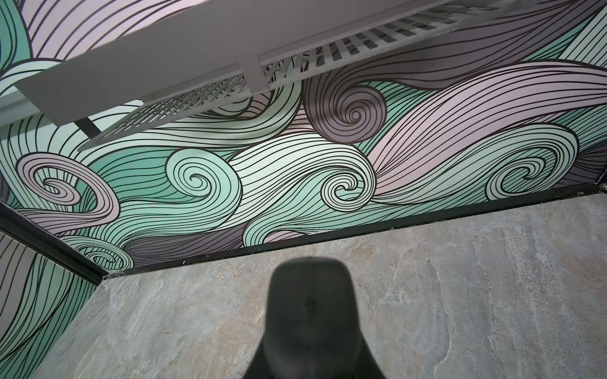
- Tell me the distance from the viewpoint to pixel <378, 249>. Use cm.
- 41.4 cm or so.
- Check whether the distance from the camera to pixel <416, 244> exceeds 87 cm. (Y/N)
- N
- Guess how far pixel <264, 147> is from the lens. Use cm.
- Roughly 38.7 cm from the viewpoint.
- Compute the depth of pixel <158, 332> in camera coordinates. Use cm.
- 41.7 cm from the camera.
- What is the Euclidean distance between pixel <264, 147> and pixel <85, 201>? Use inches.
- Straight line: 16.8 in.
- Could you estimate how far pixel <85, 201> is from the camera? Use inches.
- Pixel <85, 201> sits about 18.3 in away.
